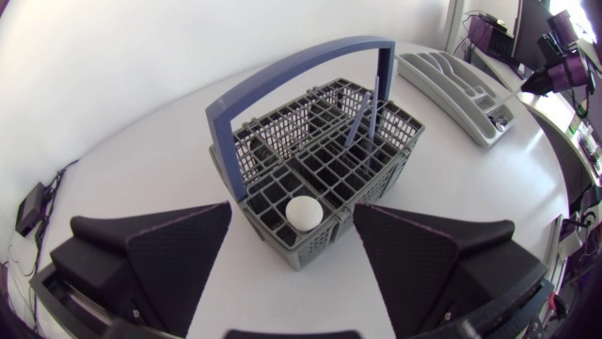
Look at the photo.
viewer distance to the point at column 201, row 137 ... 41.4 cm
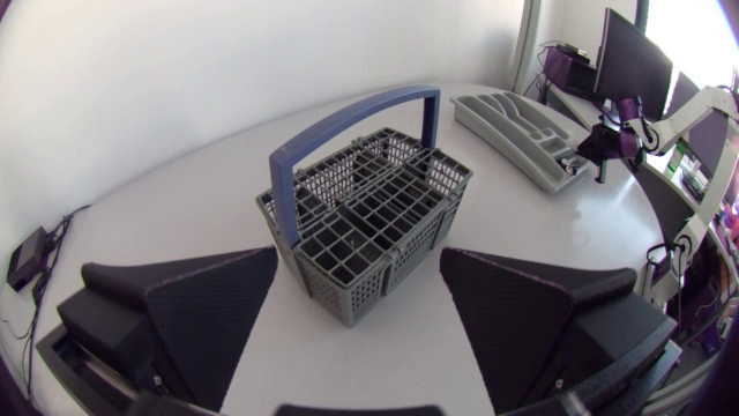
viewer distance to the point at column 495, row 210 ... 41.2 cm
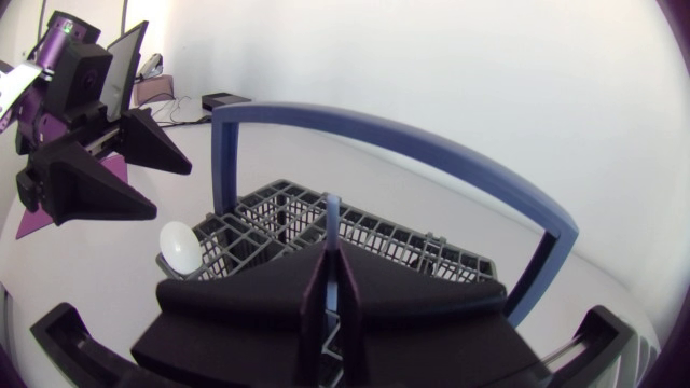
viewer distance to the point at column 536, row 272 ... 8.3 cm
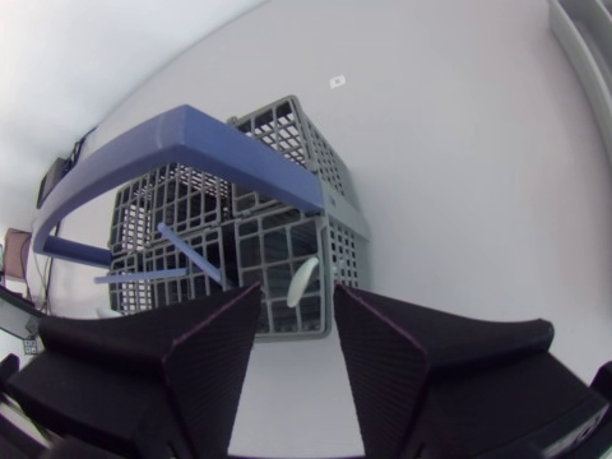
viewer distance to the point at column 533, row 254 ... 18.7 cm
